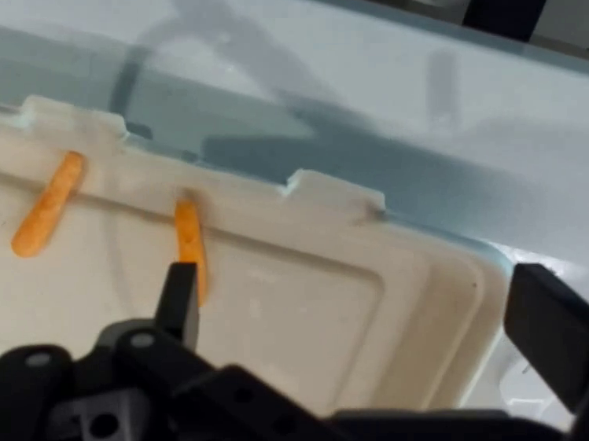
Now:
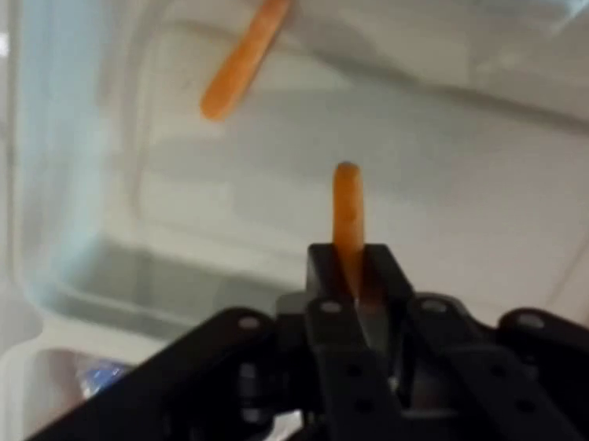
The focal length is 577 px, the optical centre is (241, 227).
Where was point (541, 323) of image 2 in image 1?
on the gripper
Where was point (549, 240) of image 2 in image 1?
[323, 357]
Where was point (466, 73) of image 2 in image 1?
[235, 223]
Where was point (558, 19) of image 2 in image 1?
[277, 197]
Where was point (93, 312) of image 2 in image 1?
out of view
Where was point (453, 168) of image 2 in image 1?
[236, 297]
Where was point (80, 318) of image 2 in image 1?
out of view
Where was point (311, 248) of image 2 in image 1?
moved
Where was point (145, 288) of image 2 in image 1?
out of view
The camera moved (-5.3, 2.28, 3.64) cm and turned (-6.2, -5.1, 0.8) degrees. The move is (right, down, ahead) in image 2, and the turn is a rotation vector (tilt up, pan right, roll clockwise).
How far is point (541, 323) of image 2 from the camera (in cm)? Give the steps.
Match in image 1: it moves with the camera, so can't triangulate
Depth by eye ≈ 11.8 cm
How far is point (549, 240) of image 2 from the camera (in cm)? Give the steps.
Match in image 1: (323, 357)
Lens distortion: small
With the camera's turn undone = (323, 357) rotated by (6.2, 5.1, -0.8) degrees = (376, 293)
Disparity in x = 376 − 549 = -173 px
Pixels from centre = 376 − 241 = 135 px
Depth = (focal length × move right − pixels from centre × move ahead) ÷ disparity = (577 × (-5.3) − 135 × 3.64) ÷ (-173) = (-3058.1 − 491.4) ÷ (-173) = -3549.5 ÷ (-173) = 20.5 cm
